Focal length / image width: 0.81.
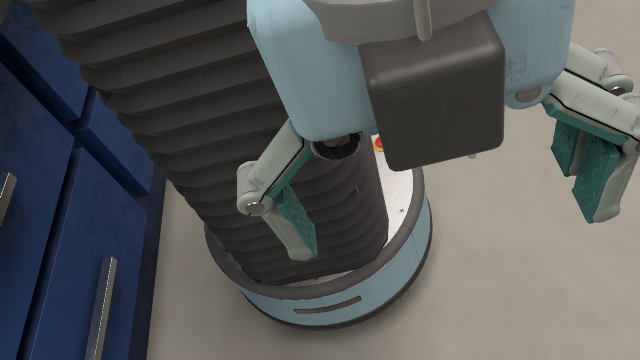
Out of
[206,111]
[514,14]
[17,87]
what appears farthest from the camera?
[17,87]

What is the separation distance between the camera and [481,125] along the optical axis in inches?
5.16

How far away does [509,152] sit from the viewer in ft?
4.436

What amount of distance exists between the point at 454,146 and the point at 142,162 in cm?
138.7

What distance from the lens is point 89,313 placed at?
3.443ft

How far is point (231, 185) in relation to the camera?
30.51 inches

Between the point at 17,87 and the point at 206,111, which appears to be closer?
the point at 206,111

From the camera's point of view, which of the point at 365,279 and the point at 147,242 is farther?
the point at 147,242

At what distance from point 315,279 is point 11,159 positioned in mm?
598

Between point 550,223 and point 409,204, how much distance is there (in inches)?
15.40

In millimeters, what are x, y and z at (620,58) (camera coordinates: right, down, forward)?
(830, -336, 1437)

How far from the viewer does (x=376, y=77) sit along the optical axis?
118 mm

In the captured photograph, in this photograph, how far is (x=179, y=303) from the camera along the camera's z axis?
1.346 m

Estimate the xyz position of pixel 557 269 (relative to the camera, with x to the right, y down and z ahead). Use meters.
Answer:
(0.521, 0.197, 1.142)

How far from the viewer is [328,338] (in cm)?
118.6

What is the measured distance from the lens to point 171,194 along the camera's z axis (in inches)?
62.28

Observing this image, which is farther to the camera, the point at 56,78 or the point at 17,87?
the point at 56,78

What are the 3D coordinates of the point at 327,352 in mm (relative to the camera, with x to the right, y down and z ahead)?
(17, 387, 1168)

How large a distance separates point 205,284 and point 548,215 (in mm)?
868

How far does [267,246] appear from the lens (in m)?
0.905

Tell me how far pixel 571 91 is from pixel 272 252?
2.626ft

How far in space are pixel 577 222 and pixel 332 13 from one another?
4.032ft

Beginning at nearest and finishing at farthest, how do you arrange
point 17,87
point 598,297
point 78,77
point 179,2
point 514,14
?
point 514,14
point 179,2
point 17,87
point 598,297
point 78,77
